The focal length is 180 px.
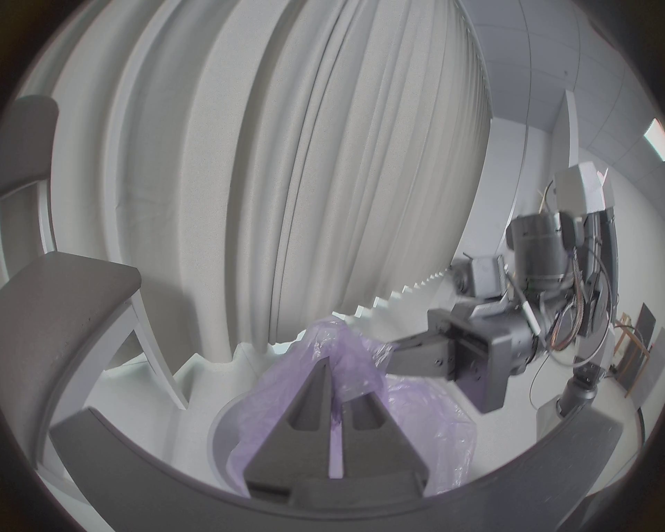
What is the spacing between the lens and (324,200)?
0.532 m

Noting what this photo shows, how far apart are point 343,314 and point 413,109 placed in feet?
3.474

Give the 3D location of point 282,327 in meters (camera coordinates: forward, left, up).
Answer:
(0.644, 0.187, -0.226)

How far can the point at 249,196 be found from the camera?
44.2cm

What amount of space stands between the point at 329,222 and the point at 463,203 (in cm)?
204.8

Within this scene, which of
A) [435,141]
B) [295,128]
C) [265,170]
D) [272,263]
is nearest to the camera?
[295,128]

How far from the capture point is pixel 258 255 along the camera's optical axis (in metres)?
0.480

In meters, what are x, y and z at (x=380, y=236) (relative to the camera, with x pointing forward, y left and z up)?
(0.804, -0.221, 0.140)

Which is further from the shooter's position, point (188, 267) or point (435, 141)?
point (435, 141)

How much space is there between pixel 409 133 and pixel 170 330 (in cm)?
112.4

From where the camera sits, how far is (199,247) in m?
0.376

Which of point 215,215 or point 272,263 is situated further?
point 272,263

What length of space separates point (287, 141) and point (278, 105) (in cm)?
11.3

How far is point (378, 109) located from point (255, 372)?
98.6cm

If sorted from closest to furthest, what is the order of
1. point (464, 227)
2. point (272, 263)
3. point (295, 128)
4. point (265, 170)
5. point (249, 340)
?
point (295, 128)
point (265, 170)
point (272, 263)
point (249, 340)
point (464, 227)

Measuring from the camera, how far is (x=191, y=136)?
0.904 feet

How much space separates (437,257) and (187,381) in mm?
2195

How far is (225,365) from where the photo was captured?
540 millimetres

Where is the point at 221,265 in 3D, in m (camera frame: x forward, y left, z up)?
(0.398, 0.270, 0.004)

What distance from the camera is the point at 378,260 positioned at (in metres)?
0.928

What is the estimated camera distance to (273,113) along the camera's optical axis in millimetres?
346

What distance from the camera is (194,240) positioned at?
1.213 feet
